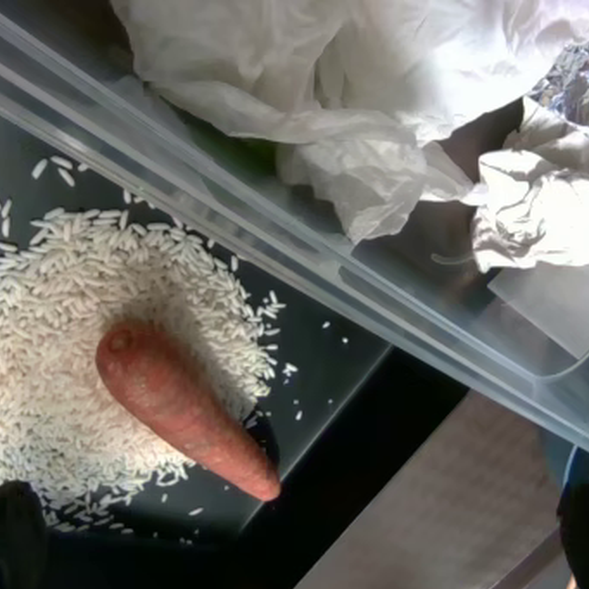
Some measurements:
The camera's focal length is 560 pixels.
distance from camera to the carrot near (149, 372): 18.0 cm.
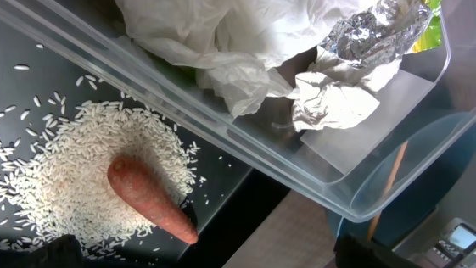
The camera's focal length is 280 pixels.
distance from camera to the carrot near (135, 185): 18.1 cm.
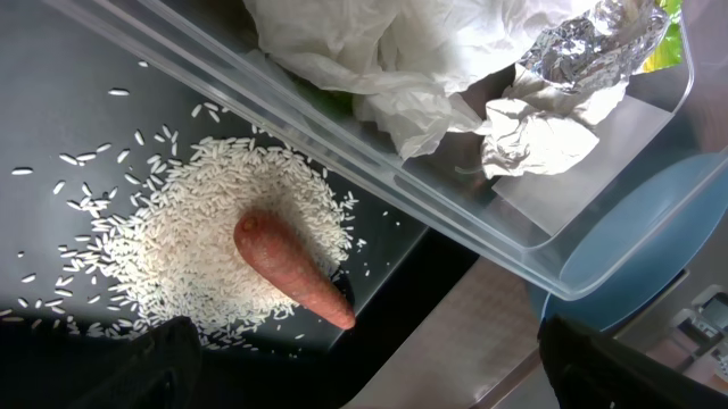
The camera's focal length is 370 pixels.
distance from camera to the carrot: 18.1 cm.
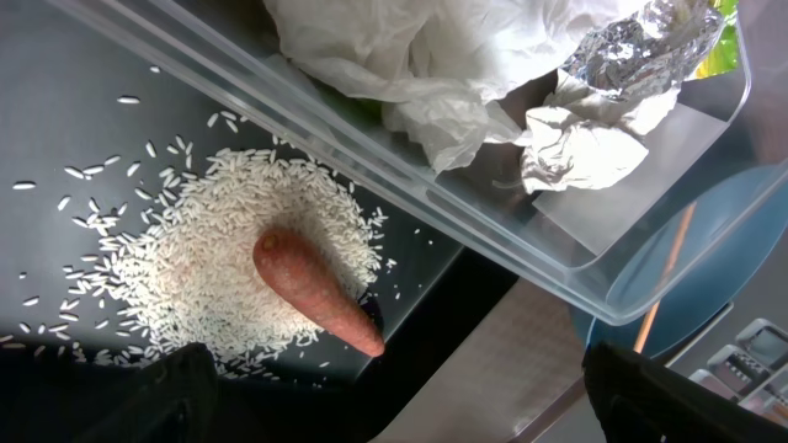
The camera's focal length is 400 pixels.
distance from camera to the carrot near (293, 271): 18.1 cm.
